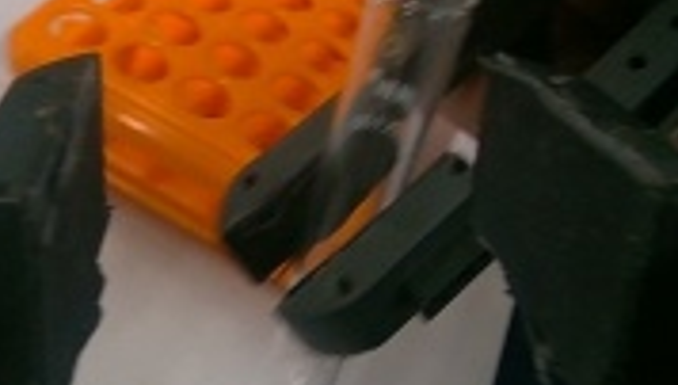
Q1. How much more depth does the surface at (352, 28) have than the surface at (36, 291)?
A: 22.0 centimeters
B: 11.9 centimeters
C: 6.5 centimeters
A1. A

Q2. Report the depth value at the surface at (192, 238).
A: 56.1 centimeters
B: 26.8 centimeters
A2. B

Q3. Tell me how far into the scene the surface at (630, 215) sits, measured from the camera.
A: 7.7 centimeters
B: 5.2 centimeters
A3. A

Q4. How far away from the viewer does the surface at (268, 364) sit?
A: 24.9 centimeters
B: 14.0 centimeters
C: 7.8 centimeters
A4. A

Q5. the depth at the surface at (580, 230)?
A: 37.7 centimeters
B: 17.8 centimeters
C: 8.4 centimeters
A5. C

